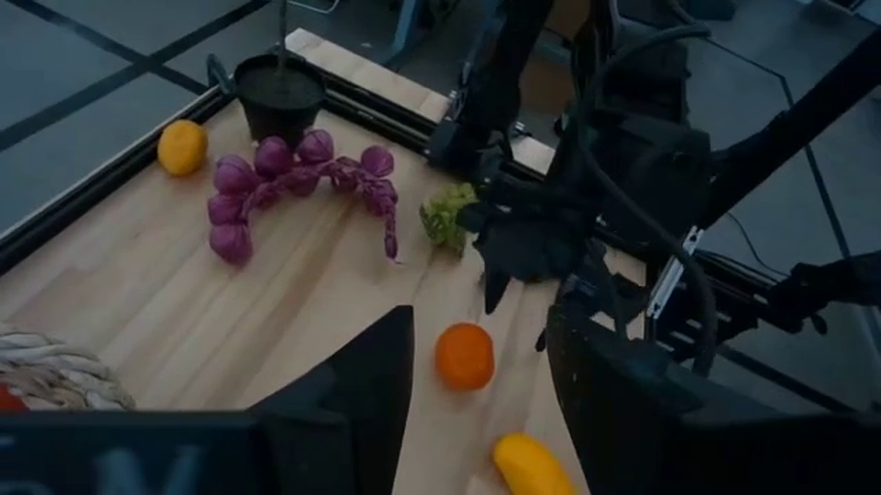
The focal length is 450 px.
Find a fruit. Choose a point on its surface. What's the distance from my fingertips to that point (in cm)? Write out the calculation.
Where the fingertips would meet: at (484, 329), depth ≈ 11.0 cm
Fruit: at (463, 348), depth ≈ 49.4 cm
Forward = object depth - fingertip depth = 49.4 - 11.0 = 38.4 cm
Right of the fingertips ≈ 1.2 cm
Down from the fingertips ≈ 8.8 cm
Distance = sqrt(forward^2 + right^2 + down^2) = sqrt(38.4^2 + 1.2^2 + 8.8^2) = 39.4 cm
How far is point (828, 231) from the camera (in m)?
2.767
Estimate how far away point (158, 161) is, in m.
0.588
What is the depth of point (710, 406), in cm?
6.1
